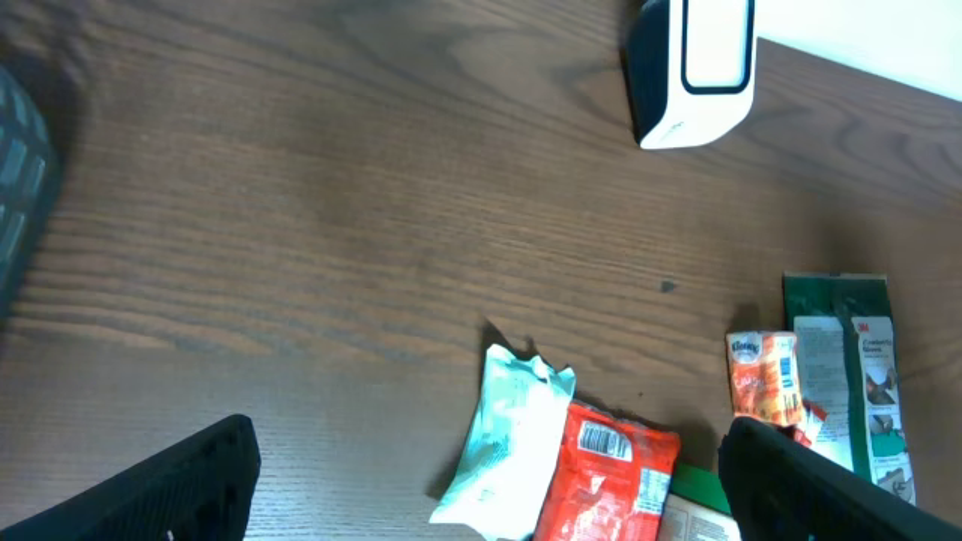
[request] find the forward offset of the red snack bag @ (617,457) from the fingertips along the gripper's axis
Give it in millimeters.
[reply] About 194 mm.
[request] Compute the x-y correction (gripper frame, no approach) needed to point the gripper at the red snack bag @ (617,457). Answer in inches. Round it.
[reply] Right by 4 in, down by 8 in.
